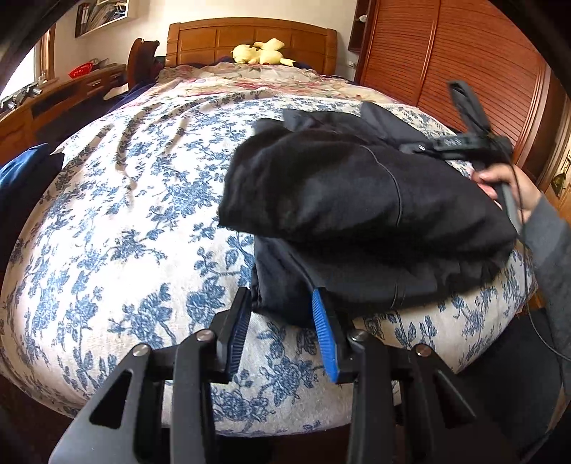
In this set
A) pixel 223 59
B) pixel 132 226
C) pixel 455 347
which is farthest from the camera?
pixel 223 59

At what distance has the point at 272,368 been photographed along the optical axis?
0.357 feet

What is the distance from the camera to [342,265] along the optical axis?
126 millimetres

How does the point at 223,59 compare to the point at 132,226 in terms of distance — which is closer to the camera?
the point at 132,226

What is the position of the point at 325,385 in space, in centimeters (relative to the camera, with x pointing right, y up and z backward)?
(2.5, -8.8, -10.7)

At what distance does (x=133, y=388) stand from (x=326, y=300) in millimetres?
89

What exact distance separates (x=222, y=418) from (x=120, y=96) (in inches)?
65.11

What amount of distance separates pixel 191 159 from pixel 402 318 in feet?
1.043

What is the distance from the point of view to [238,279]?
5.75 inches

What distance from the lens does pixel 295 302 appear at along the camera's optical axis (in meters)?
0.116

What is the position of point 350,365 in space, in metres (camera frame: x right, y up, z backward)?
(0.022, -0.043, -0.062)

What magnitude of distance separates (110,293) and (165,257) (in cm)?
5.3

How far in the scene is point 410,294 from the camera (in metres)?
0.129

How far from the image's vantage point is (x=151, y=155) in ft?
0.953

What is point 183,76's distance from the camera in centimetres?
99.7

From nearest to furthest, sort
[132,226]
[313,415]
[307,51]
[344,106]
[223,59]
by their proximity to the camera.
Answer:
[313,415], [132,226], [344,106], [223,59], [307,51]

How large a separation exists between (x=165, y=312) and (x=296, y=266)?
0.280 feet

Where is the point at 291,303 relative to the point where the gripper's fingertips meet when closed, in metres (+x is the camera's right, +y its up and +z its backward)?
(0.004, -0.001, 0.015)

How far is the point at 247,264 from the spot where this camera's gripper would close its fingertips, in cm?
3.9

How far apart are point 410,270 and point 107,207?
0.303 m

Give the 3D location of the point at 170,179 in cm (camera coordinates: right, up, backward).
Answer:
(-14.3, 7.3, -24.5)

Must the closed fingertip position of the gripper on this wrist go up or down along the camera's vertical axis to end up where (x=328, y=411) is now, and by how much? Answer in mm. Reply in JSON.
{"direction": "down", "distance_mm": 69}

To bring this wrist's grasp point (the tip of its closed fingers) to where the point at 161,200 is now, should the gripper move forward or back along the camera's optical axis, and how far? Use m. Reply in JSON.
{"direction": "forward", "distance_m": 0.078}

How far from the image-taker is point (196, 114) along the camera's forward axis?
0.451 meters

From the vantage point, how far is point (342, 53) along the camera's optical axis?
4.791ft

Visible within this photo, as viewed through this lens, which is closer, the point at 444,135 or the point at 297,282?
the point at 297,282
